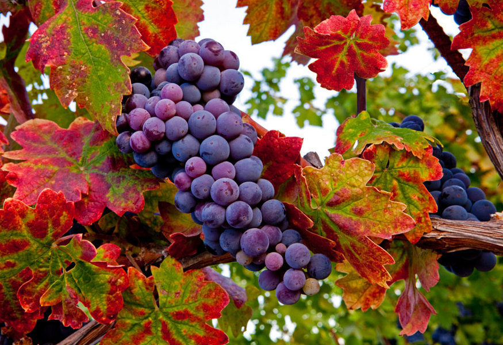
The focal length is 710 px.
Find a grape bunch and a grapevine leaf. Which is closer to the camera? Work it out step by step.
Grape bunch: pixel (457, 206), depth ≈ 42.1 cm
Grapevine leaf: pixel (352, 213), depth ≈ 36.1 cm
Comparison: 36.1 < 42.1
Answer: grapevine leaf
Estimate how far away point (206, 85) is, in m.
0.36
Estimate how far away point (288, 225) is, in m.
0.36
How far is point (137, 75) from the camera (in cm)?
38.4
